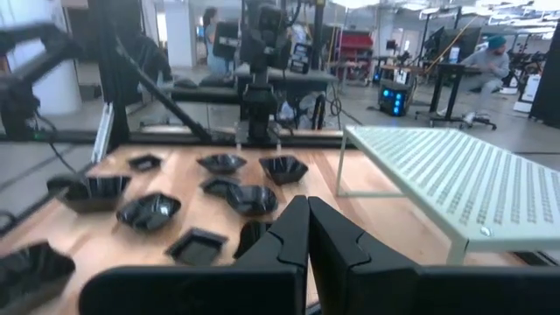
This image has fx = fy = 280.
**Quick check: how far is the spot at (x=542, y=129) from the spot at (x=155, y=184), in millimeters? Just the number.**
5498

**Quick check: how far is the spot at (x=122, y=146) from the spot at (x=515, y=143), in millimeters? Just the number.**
4244

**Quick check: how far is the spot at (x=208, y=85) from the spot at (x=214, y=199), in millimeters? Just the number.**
965

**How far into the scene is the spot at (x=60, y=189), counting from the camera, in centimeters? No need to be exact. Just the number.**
52

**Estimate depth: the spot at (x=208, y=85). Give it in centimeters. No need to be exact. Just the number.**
135

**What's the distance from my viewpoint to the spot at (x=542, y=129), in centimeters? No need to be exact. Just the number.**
416

